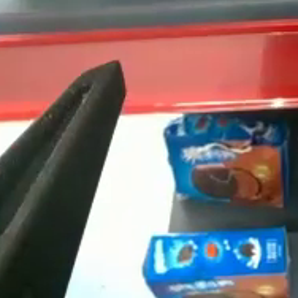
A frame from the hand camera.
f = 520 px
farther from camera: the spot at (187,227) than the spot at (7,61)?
Yes.
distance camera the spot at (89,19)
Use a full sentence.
In this image, the depth of the spot at (89,19) is roughly 23.7cm.
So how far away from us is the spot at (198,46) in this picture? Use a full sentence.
Seen from the camera, the spot at (198,46) lies at a depth of 22.2cm.
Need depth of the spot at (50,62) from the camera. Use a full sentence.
The distance between the lens and the spot at (50,62) is 24.2cm.
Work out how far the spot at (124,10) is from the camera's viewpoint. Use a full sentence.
From where the picture was taken, the spot at (124,10) is about 23.3cm away.
